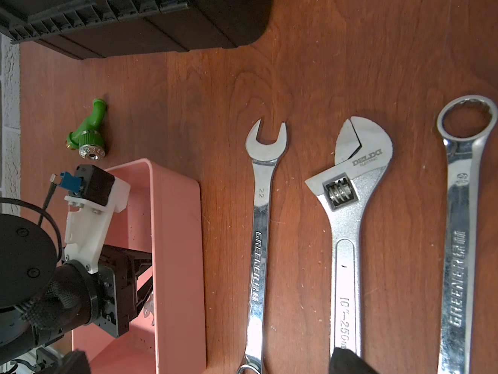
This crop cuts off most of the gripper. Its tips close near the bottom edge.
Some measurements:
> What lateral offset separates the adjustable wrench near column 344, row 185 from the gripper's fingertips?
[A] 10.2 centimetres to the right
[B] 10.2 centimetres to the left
[A] 10.2 centimetres to the right
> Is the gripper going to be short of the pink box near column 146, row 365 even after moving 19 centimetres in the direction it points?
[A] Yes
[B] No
[B] No
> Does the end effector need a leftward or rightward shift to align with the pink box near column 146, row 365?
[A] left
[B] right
[A] left
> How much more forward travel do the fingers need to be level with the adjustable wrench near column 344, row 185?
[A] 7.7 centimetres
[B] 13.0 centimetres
[B] 13.0 centimetres
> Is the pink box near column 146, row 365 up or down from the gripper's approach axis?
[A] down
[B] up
[A] down
